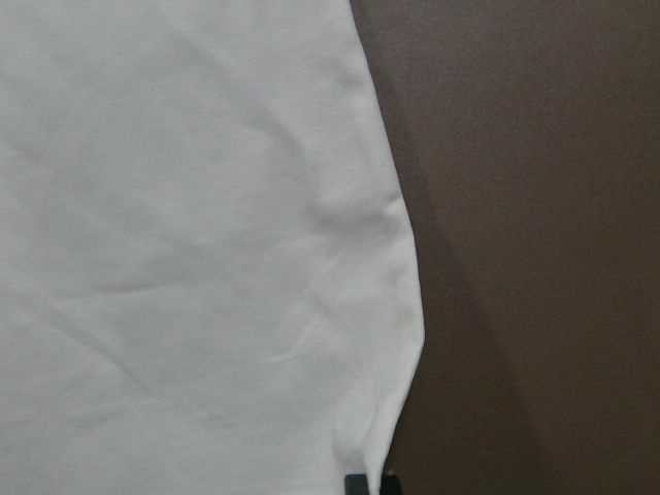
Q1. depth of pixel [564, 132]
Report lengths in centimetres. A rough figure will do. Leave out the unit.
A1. 18

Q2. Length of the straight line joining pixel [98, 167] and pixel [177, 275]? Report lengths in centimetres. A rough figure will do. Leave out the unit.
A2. 6

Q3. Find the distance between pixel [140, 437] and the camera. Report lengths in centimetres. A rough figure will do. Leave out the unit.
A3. 20

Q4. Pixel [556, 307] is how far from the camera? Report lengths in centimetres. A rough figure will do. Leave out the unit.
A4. 18

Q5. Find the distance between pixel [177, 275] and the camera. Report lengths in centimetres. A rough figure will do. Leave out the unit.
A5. 19

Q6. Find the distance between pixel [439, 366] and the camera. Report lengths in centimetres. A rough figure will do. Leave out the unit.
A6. 19

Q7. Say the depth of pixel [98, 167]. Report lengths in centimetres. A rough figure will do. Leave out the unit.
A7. 20

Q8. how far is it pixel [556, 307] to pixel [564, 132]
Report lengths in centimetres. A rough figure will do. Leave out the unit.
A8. 7

